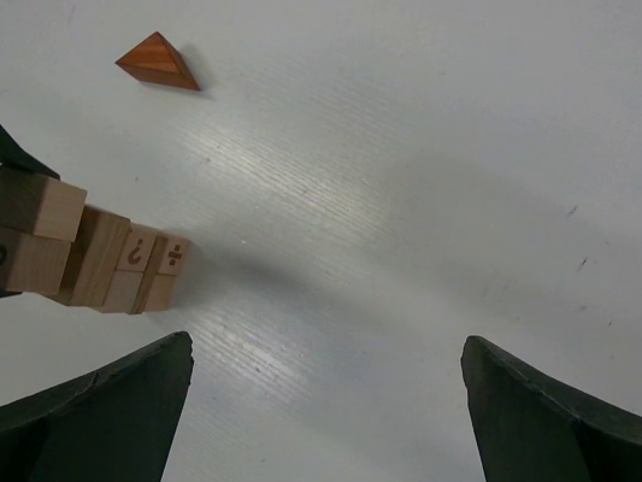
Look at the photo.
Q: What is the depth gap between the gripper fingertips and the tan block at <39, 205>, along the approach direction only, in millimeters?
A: 97 mm
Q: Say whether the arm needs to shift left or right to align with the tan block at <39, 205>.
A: Left
